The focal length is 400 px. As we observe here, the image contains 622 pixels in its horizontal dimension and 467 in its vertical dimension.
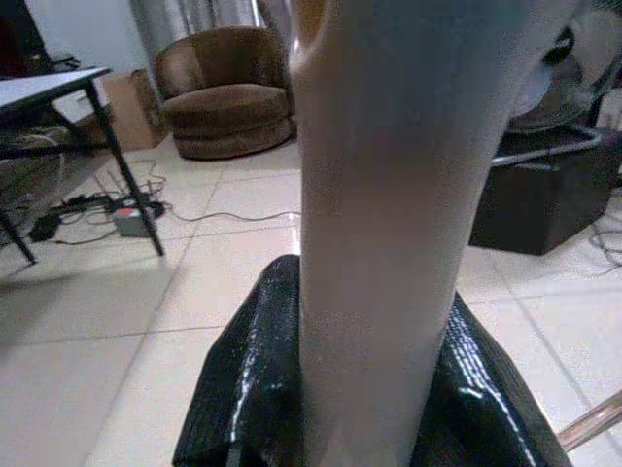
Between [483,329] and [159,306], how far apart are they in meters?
1.122

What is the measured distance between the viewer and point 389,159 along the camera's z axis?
0.053 m

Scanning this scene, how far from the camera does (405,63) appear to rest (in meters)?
0.048

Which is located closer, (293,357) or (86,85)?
(293,357)

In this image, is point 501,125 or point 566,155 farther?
point 566,155

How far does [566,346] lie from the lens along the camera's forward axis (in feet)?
2.840

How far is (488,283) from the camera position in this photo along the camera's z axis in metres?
1.016

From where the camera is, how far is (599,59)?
91.0 centimetres

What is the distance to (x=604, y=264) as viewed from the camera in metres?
1.039

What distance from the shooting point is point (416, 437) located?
6.3 cm

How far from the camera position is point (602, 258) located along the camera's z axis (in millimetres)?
1056

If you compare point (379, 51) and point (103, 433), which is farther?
point (103, 433)

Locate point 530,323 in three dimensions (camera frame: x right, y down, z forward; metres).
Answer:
(0.500, 0.206, 0.914)

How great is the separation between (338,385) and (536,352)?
3.148 ft

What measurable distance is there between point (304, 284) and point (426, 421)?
1.11 inches

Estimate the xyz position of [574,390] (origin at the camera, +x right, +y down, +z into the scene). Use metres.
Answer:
(0.520, 0.311, 0.787)

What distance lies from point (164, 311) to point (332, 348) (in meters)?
1.099
